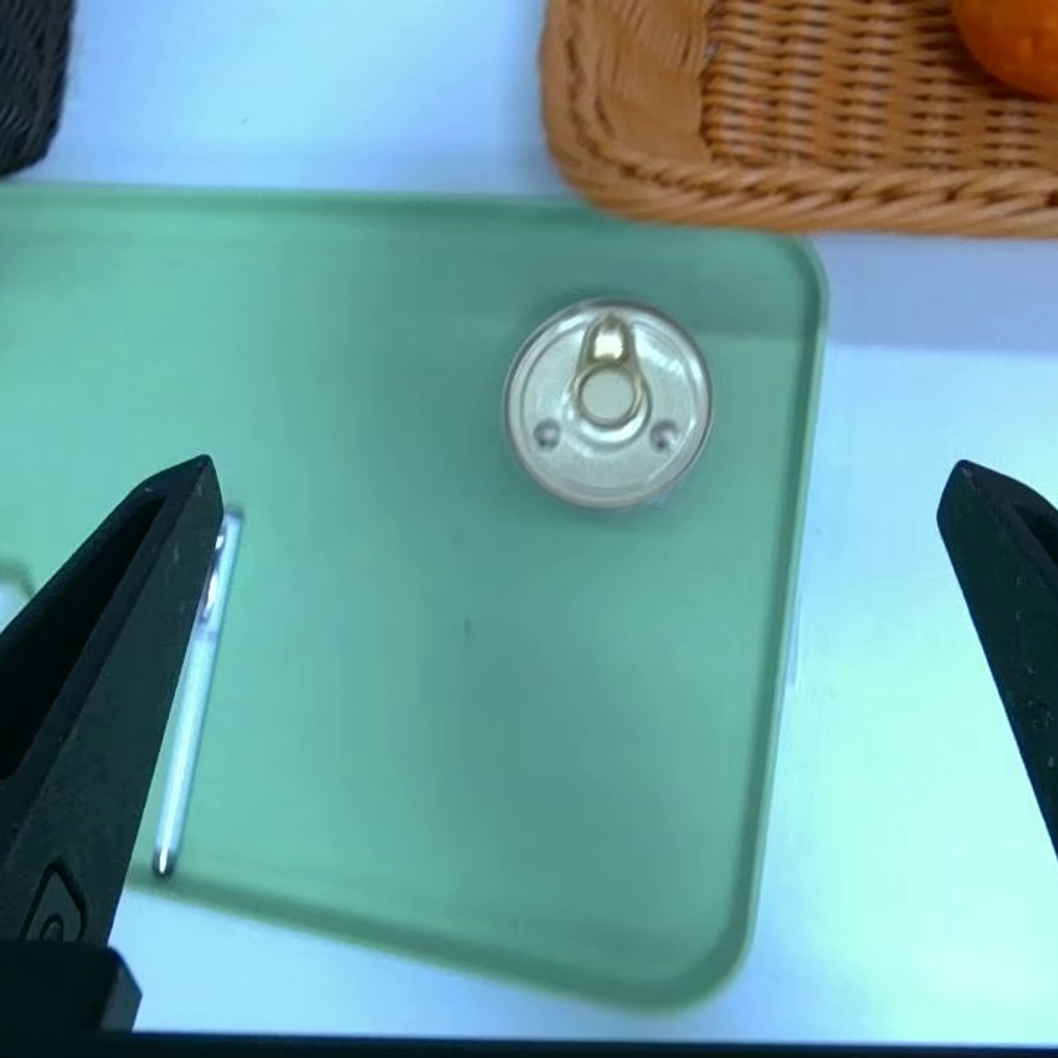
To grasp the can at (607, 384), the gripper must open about 65 millimeters.
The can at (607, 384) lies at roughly 298 millimeters from the camera.
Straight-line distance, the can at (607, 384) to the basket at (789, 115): 114 millimeters.
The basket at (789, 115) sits 317 millimeters from the camera.
